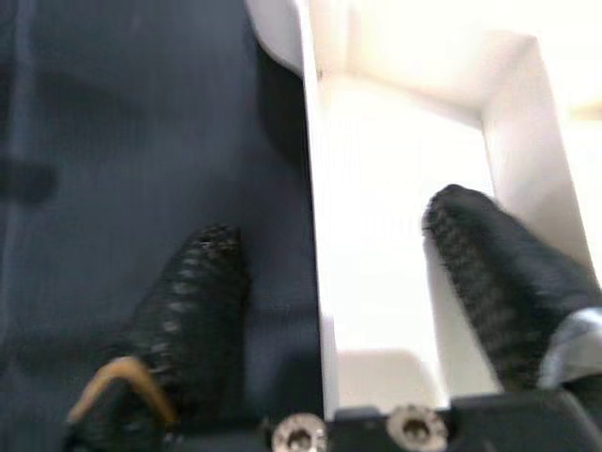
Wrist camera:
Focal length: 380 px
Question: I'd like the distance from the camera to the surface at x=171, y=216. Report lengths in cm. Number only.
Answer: 11.7

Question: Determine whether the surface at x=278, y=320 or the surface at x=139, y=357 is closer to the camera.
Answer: surface at x=139, y=357

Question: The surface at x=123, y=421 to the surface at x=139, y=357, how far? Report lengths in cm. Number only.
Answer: 1.0

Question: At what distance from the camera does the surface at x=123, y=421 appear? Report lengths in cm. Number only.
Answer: 6.0

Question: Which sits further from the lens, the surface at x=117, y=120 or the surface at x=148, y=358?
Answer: surface at x=117, y=120

